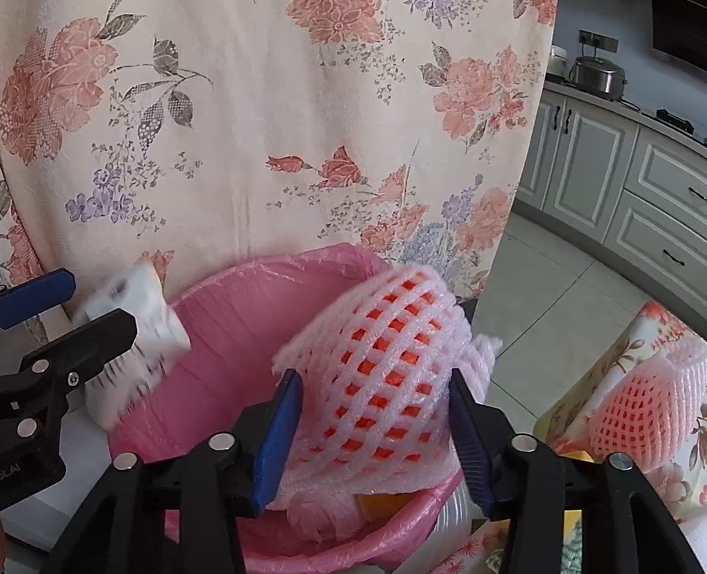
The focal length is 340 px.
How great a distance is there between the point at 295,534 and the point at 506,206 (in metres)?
0.553

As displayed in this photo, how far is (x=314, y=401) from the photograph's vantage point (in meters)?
0.120

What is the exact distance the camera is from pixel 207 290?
262 mm

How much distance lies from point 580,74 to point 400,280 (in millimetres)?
1788

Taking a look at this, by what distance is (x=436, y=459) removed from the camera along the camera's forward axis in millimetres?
112

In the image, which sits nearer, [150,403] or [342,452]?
[342,452]

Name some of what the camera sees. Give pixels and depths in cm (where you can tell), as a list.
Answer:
- floral curtain (259, 98): 23.8 cm
- blurred paper bag (140, 346)
- foam fruit net (385, 367)
- pink liner (237, 350): 30.4 cm

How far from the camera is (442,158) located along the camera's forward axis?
0.390 metres

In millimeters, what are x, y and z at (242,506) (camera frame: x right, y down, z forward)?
(-26, 49, 61)

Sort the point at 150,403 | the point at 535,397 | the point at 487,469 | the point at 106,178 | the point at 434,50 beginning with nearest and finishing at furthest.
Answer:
the point at 487,469, the point at 106,178, the point at 150,403, the point at 434,50, the point at 535,397

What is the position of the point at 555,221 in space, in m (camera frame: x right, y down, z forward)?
(1.045, -0.348, 1.517)

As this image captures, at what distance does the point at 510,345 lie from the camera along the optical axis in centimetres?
104.9

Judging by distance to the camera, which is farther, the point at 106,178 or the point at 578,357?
the point at 578,357

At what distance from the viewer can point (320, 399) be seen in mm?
118

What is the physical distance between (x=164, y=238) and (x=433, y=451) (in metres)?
0.253

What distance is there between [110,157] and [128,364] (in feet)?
0.481

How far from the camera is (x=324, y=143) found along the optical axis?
29.0 cm

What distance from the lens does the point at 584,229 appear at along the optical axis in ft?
4.545
